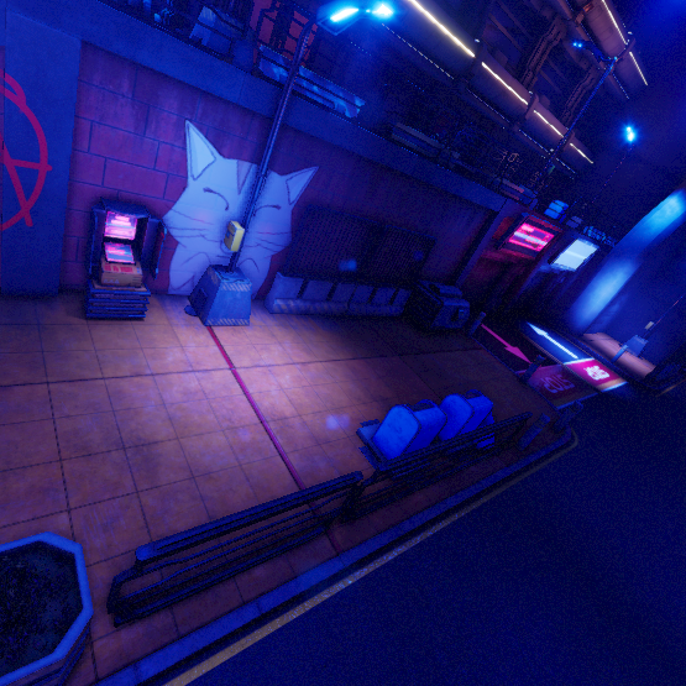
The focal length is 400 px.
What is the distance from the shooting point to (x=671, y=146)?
22633 millimetres

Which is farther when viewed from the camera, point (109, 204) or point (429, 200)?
point (429, 200)

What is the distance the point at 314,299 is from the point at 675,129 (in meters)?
25.5

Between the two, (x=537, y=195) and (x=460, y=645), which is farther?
(x=537, y=195)

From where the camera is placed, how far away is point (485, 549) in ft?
22.4

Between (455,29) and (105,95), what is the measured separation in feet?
44.0

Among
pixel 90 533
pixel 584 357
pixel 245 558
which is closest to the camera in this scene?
pixel 90 533

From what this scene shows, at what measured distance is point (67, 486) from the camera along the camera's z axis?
468cm

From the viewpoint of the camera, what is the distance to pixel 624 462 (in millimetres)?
11834

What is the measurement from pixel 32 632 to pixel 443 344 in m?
11.6

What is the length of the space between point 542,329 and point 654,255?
760 centimetres

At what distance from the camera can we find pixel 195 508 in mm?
5104

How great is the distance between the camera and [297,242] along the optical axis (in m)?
9.15

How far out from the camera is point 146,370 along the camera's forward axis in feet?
21.8

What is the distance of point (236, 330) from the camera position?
28.5 feet

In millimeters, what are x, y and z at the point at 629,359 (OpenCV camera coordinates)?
(16509, 879, 22772)

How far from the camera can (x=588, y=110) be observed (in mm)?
23442

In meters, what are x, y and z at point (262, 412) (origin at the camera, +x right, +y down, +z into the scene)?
(-1.41, 1.20, 6.99)

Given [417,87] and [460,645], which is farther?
[417,87]

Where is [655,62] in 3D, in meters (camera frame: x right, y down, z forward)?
(18.29, -16.44, 22.63)

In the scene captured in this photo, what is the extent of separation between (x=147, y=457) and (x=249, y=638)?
8.27 feet

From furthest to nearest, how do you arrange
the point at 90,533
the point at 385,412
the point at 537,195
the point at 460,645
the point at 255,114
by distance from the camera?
the point at 537,195 → the point at 385,412 → the point at 255,114 → the point at 460,645 → the point at 90,533

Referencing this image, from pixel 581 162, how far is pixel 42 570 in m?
30.3
